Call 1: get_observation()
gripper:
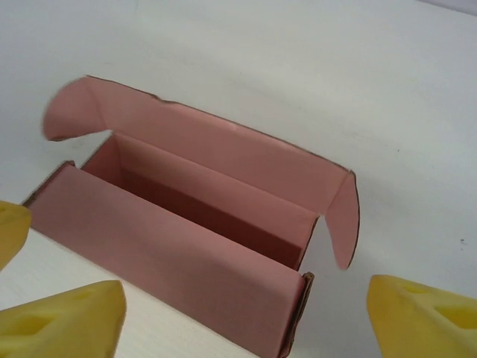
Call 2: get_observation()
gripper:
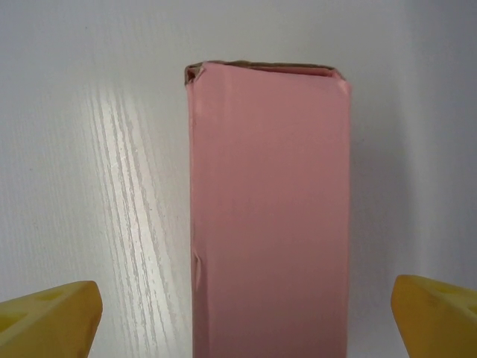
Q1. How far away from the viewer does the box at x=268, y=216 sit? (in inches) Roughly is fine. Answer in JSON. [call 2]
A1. {"result_in": 3}

